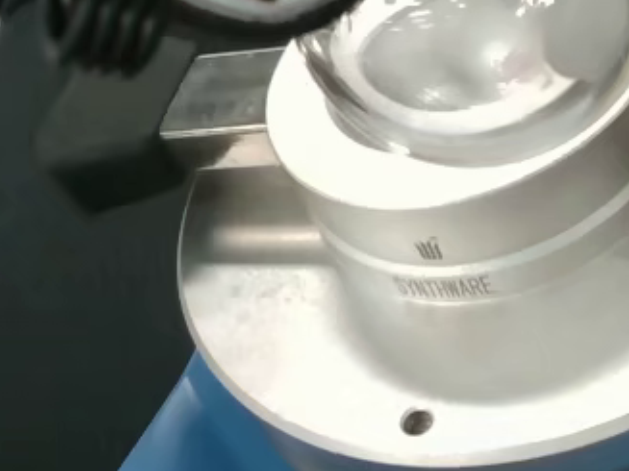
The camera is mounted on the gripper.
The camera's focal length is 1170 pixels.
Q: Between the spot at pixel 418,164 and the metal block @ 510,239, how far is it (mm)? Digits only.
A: 21
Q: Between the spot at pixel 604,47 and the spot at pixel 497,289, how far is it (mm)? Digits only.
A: 47
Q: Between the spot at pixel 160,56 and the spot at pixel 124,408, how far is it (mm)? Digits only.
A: 136
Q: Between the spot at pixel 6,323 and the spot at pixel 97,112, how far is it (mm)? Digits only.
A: 169
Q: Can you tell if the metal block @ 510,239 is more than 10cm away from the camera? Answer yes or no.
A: yes
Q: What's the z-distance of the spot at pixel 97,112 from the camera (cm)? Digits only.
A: 25.6
